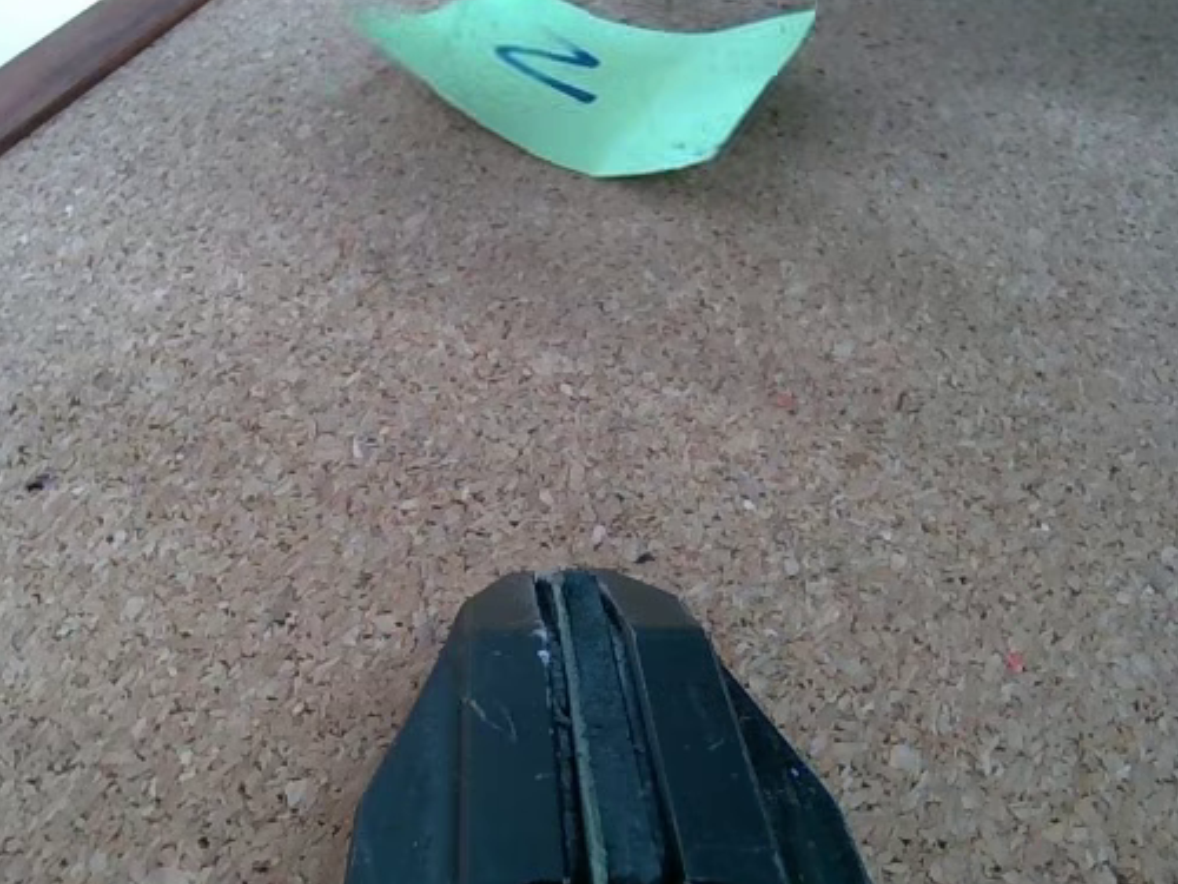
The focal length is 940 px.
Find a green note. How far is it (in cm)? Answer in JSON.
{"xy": [604, 97], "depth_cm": 17.3}
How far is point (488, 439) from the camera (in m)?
0.12
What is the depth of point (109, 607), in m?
0.11
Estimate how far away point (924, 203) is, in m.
0.16
